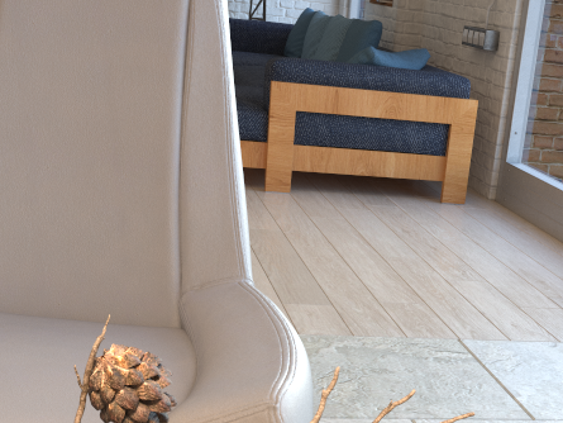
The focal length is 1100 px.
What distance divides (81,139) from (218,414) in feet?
2.76

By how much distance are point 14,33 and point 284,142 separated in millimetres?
3635

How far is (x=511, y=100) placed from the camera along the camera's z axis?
6.02 meters

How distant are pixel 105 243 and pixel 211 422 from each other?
742mm

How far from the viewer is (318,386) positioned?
299 cm

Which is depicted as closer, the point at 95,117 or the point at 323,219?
the point at 95,117

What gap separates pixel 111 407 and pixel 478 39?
238 inches

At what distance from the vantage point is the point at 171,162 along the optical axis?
6.76 ft

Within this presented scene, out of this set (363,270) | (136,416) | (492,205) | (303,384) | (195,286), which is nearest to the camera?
(136,416)

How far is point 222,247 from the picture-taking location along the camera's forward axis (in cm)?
202

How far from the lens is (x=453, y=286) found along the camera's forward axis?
4203 millimetres

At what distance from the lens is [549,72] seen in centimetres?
569

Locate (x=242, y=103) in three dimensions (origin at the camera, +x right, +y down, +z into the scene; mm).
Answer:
(-185, -517, 5794)

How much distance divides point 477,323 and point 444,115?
228 cm

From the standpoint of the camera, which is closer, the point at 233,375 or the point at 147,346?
the point at 233,375

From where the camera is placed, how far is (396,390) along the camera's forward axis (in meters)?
3.01

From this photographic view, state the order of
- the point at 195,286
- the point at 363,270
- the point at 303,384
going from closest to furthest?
the point at 303,384
the point at 195,286
the point at 363,270

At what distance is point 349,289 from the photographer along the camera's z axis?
4038 mm

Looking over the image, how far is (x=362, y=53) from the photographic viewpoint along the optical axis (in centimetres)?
591

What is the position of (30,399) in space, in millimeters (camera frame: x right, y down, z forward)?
(-352, 263, 1577)

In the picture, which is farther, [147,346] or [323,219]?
[323,219]

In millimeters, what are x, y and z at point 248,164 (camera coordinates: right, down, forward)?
(-159, -225, 5774)

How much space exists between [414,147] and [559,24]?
3.03 ft
